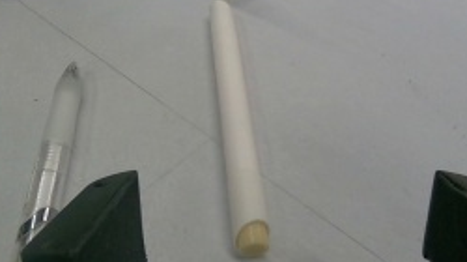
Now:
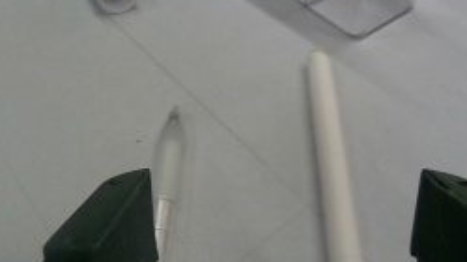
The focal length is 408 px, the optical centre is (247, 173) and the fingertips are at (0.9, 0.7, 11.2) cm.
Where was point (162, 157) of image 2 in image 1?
[56, 107]
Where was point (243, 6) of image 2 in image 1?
out of view
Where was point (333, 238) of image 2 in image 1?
[231, 160]
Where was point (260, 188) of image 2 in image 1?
[161, 127]
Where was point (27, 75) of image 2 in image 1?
out of view
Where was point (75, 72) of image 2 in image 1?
out of view
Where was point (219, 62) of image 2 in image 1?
[123, 23]
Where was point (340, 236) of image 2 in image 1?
[238, 157]
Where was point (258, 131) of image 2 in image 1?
[160, 78]
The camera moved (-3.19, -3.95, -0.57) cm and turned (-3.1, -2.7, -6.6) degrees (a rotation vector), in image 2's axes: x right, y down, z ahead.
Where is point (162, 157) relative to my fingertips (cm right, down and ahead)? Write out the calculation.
In image 1: (56, 107)
Lens distortion: small
Corrected for the turn = (56, 107) rotated by (3.1, 2.7, 6.6) degrees = (87, 65)
Shift in y = 65 - 157 = -92 px
Pixels from centre = 65 - 173 = -108 px
Depth = (focal length * move down - pixels from centre * move ahead) / shift = (408 * (-3.95) - (-108) * (-0.57)) / (-92) = (-1611.6 - 61.56) / (-92) = -1673.16 / (-92) = 18.2 cm
Right of the camera = (x - centre x) * depth / focal length = (162 - 247) * 18.2 / 408 = -3.8 cm
Down from the camera = (y - centre y) * depth / focal length = (157 - 173) * 18.2 / 408 = -0.7 cm
Offset = (right, down, depth) - fingertips = (-3.8, -0.7, 18.2) - (0.9, 0.7, 11.2) = (-4.7, -1.4, 7.0) cm
Is that point where the fingertips would close? no
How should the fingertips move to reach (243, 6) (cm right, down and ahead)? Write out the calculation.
In image 1: out of view, so can't triangulate
Estimated depth ~ 25.7 cm
Right of the camera = (x - centre x) * depth / focal length = (243 - 247) * 25.7 / 408 = -0.3 cm
Down from the camera = (y - centre y) * depth / focal length = (6 - 173) * 25.7 / 408 = -10.5 cm
Offset = (right, down, depth) - fingertips = (-0.3, -10.5, 25.7) - (0.9, 0.7, 11.2) = (-1.2, -11.2, 14.5) cm
Is that point where the fingertips would close? no
